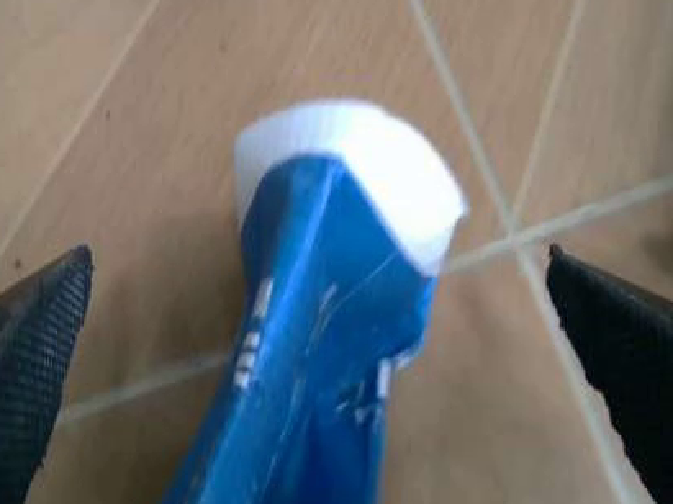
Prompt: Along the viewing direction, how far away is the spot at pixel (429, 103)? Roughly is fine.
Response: From where the picture was taken, the spot at pixel (429, 103) is about 18 cm away.

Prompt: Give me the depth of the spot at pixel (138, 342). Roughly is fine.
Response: Measured from the camera, the spot at pixel (138, 342) is 15 cm away.

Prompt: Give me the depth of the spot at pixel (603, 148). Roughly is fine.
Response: The estimated depth of the spot at pixel (603, 148) from the camera is 18 cm.

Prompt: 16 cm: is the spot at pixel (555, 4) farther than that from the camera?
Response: yes

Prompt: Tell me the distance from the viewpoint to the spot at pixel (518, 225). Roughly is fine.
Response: The camera sees the spot at pixel (518, 225) at a depth of 17 cm.

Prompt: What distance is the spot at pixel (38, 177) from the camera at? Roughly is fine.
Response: The distance between the camera and the spot at pixel (38, 177) comes out to 16 cm.

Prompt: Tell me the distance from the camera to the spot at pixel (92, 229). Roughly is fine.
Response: The camera is separated from the spot at pixel (92, 229) by 16 cm.

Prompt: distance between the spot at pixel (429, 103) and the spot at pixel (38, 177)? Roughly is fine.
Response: From the spot at pixel (429, 103) to the spot at pixel (38, 177) it is 13 cm.

